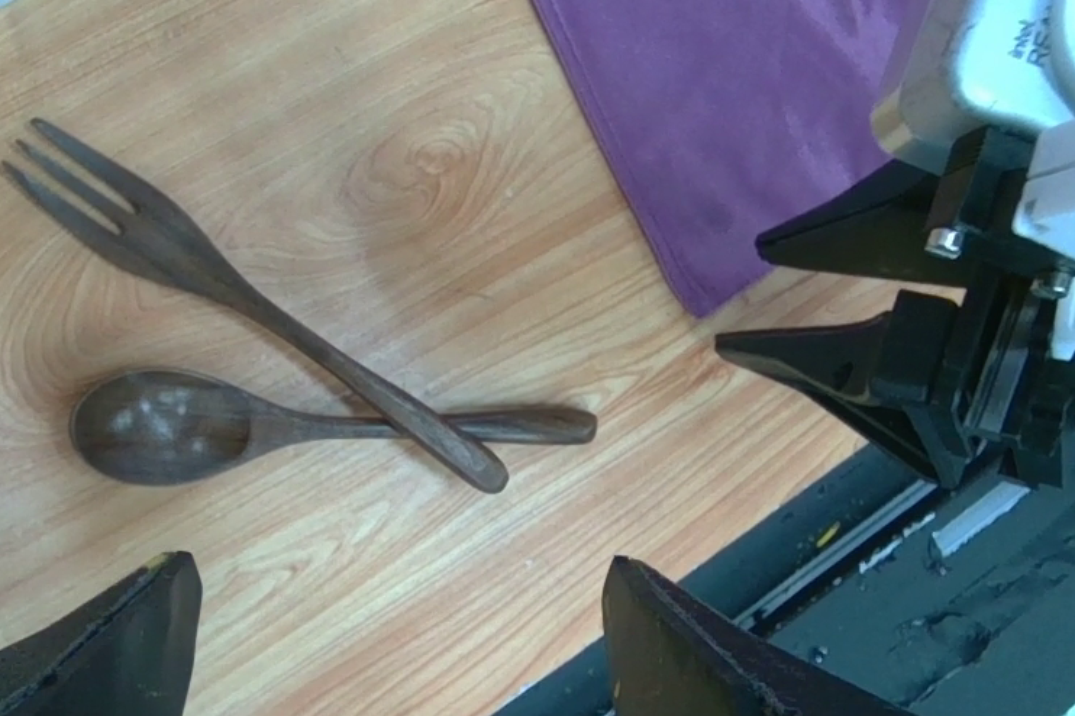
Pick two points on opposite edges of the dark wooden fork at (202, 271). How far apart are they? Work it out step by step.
Real size ~ 16.3 cm
Opposite edges: (20, 150), (507, 475)
Size in pixels = sqrt((507 - 20)**2 + (475 - 150)**2) = 585 px
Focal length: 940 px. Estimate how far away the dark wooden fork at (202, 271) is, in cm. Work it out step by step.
Depth = focal length * real size / size in pixels = 940 * 16.3 / 585 = 26.2 cm
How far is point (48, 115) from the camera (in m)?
0.251
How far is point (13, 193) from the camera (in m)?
0.251
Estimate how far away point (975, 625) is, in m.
0.368
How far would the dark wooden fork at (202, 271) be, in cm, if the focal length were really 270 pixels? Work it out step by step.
Depth = focal length * real size / size in pixels = 270 * 16.3 / 585 = 7.5 cm
